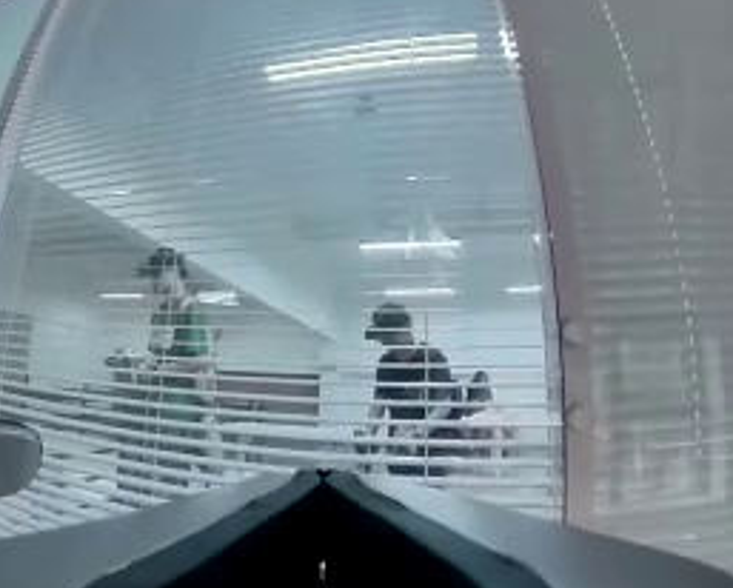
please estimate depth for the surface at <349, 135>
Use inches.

Roughly 23.7 in from the viewpoint.

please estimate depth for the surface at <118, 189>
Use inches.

Roughly 26.0 in from the viewpoint.

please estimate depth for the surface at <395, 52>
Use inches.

Roughly 24.8 in from the viewpoint.

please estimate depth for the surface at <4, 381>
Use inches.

Roughly 23.8 in from the viewpoint.

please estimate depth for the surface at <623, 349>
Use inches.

Roughly 18.2 in from the viewpoint.

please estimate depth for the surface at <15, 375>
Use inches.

Roughly 23.8 in from the viewpoint.

